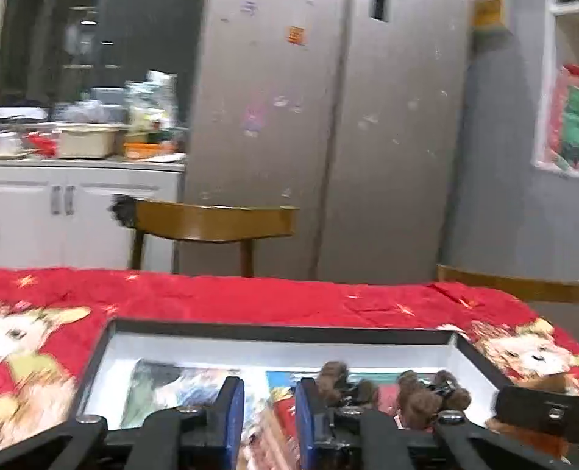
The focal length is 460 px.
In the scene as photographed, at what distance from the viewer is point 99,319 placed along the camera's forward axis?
0.43 meters

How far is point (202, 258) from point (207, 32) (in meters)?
0.71

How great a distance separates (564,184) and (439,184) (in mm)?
485

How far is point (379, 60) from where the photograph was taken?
4.563 feet

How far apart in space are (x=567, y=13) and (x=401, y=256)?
1016 mm

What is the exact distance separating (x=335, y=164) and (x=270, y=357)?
112.5 centimetres

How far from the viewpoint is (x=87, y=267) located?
1677 mm

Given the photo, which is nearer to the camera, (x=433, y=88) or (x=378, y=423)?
(x=378, y=423)

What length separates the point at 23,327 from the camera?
0.38 m

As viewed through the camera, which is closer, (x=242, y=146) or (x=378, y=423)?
(x=378, y=423)

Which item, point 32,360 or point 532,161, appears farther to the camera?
point 532,161

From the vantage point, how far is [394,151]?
147.4cm

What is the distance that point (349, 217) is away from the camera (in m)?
1.49

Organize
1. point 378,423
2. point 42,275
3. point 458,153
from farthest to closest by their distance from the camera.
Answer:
point 458,153, point 42,275, point 378,423

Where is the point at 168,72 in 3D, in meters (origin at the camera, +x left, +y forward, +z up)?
(0.552, 1.986, 0.767)

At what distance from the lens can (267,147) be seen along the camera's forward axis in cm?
138.1

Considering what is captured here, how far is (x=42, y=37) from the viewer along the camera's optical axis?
6.067 feet

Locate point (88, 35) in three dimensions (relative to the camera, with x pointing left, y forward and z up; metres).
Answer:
(0.944, 1.897, 0.985)

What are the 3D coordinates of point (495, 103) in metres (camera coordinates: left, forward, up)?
(-0.716, 1.438, 0.474)

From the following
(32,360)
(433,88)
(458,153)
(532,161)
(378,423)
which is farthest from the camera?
(458,153)

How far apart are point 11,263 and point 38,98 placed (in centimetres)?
84.2

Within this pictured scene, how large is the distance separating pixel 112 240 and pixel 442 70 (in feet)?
4.47

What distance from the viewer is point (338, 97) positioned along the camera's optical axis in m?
1.39
